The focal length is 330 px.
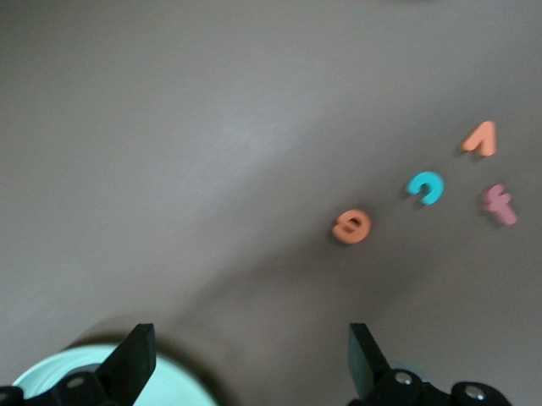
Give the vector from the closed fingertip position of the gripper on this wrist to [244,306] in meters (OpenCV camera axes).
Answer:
(-0.014, 0.019, 0.103)

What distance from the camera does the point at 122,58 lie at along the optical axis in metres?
0.247

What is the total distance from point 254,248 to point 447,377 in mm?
194

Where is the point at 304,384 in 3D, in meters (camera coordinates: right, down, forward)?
(0.026, 0.150, 0.274)

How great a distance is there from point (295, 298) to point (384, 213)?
0.319 feet

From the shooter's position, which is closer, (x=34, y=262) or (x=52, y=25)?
(x=52, y=25)

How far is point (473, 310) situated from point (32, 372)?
350mm

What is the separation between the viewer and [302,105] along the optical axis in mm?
248

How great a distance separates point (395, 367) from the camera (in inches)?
10.66

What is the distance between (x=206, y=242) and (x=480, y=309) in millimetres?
228

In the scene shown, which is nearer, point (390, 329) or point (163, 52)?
point (163, 52)

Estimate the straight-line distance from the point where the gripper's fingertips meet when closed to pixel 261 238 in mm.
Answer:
103

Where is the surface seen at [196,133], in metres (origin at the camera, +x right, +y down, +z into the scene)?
(-0.060, -0.057, 0.252)

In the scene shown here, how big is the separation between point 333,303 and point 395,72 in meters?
0.185

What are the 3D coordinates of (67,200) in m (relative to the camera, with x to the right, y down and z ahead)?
(-0.165, -0.005, 0.260)

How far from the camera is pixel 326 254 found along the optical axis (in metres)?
0.261

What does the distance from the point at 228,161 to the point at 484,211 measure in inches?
8.03

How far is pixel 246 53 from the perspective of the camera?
0.245 meters

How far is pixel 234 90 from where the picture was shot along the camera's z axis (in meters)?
0.248

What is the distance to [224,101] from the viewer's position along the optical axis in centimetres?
24.9

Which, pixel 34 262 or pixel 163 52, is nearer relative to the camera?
pixel 163 52

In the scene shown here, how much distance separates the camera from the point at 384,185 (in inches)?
10.00

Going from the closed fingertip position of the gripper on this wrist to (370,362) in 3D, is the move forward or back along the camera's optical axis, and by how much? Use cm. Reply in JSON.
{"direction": "back", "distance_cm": 4.8}

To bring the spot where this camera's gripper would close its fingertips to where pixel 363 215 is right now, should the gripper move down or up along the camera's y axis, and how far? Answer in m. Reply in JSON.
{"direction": "up", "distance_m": 0.056}

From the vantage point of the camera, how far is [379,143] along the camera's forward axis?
0.821 ft
